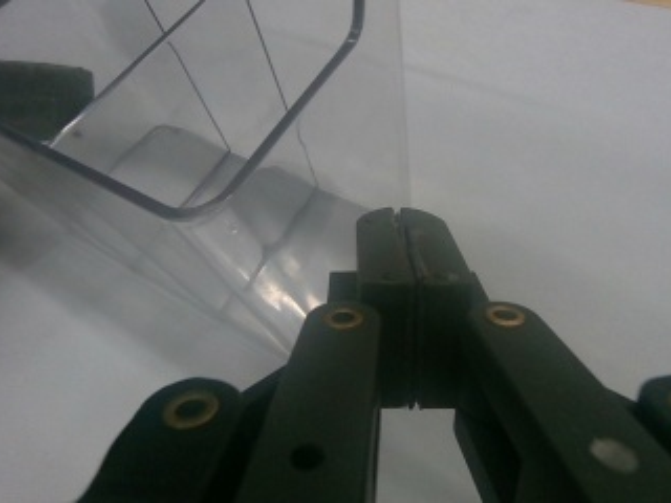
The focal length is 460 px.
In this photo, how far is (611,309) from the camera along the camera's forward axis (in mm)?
131

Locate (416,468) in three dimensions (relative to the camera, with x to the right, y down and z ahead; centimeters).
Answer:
(2.2, 5.8, 12.0)

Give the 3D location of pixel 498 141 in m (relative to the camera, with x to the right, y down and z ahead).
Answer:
(0.061, -0.042, 0.168)

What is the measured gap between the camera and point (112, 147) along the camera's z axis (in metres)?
0.195

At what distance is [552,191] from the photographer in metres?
0.154

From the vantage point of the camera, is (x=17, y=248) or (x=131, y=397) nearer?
(x=131, y=397)

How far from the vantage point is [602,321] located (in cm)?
12.9

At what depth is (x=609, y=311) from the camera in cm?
13.1

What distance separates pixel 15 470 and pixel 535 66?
23.1cm

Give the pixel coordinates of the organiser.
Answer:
[233,158]

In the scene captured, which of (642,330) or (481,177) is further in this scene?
(481,177)

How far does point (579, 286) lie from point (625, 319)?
0.051ft

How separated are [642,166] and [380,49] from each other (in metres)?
0.117

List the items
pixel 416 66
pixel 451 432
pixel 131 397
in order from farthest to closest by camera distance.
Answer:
pixel 416 66, pixel 131 397, pixel 451 432

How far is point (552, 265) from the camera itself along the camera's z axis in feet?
0.463

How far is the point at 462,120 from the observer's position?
0.176 metres

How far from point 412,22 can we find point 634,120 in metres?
0.106

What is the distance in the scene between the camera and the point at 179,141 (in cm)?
19.7
